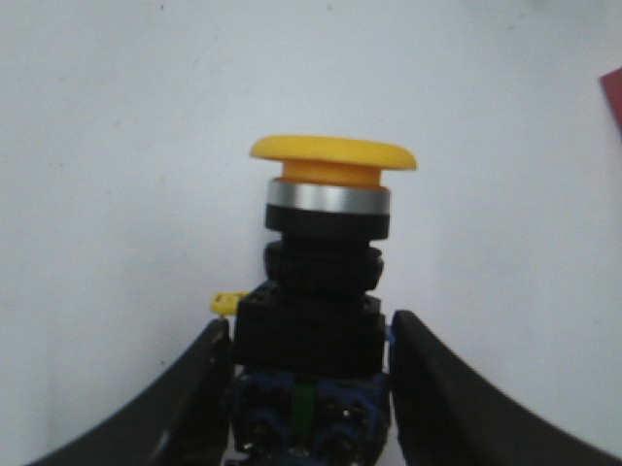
- Estimate how far from the lens the spot at pixel column 56, row 391 is. Answer in a sentence.
- The estimated depth of the spot at pixel column 56, row 391 from the camera is 170 millimeters.
- Report the point-to-point distance between the spot at pixel column 56, row 391 and the spot at pixel column 174, row 15. Answer in a sentence.
- Taking depth into account, the spot at pixel column 56, row 391 and the spot at pixel column 174, row 15 are 143 millimeters apart.
- Quick one: depth of the spot at pixel column 518, row 220? Answer in a sentence.
- The spot at pixel column 518, row 220 has a depth from the camera of 193 millimeters.
- What's the depth of the spot at pixel column 174, row 15 in this frame? Answer in a sentence.
- In this image, the depth of the spot at pixel column 174, row 15 is roughly 180 millimeters.
